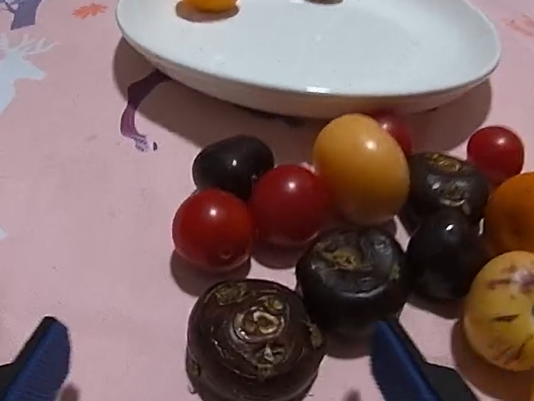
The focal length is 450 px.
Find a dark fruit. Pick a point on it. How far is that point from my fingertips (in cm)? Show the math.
Where the fingertips would meet: pixel (217, 324), depth ≈ 13.1 cm
Dark fruit: pixel (255, 347), depth ≈ 12.5 cm
Forward = object depth − fingertip depth = 12.5 − 13.1 = -0.6 cm
Right of the fingertips ≈ 1.1 cm
Down from the fingertips ≈ 0.5 cm
Straight-line distance = √(forward² + right² + down²) = √((-0.6)² + 1.1² + 0.5²) = 1.3 cm
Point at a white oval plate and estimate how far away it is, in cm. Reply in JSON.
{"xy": [401, 42], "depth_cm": 28.6}
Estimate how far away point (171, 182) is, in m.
0.204
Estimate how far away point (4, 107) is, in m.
0.258
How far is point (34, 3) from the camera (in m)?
0.391
